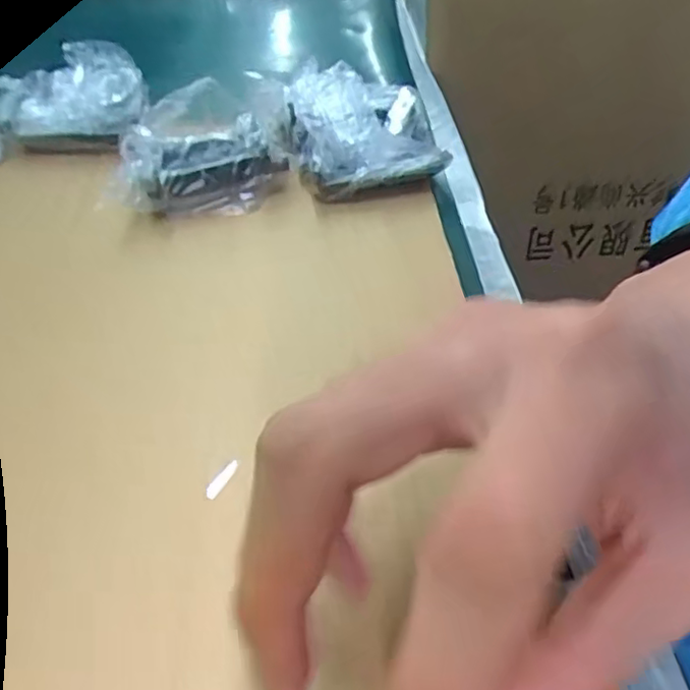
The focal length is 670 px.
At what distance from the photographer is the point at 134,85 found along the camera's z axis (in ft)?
1.227

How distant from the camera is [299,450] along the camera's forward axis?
0.408 ft

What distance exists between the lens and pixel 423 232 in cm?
32.8

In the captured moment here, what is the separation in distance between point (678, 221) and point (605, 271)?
27.0 cm

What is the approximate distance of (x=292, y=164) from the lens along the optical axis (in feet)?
1.125

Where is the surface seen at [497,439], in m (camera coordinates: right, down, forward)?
(0.028, 0.017, 0.121)

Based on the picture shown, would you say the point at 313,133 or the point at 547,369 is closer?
the point at 547,369

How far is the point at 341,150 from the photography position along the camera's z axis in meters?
0.343

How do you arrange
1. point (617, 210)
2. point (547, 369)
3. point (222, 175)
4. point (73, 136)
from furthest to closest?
1. point (617, 210)
2. point (73, 136)
3. point (222, 175)
4. point (547, 369)

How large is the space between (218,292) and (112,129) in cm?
13.0

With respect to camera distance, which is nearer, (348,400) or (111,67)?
(348,400)

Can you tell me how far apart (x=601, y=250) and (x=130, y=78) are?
0.360 m

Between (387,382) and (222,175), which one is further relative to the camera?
(222,175)

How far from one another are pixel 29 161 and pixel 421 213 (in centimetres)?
21.7

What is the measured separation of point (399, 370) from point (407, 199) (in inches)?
9.04

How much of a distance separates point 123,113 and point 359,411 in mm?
299

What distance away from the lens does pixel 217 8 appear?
2.138 feet

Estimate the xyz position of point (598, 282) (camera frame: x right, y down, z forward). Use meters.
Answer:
(0.202, -0.050, 0.533)

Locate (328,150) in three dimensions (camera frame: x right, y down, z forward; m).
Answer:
(-0.009, -0.100, 0.344)

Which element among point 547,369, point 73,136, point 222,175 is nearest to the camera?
point 547,369

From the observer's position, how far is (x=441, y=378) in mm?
135

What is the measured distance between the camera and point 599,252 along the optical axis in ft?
1.712

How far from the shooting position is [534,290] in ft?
1.754
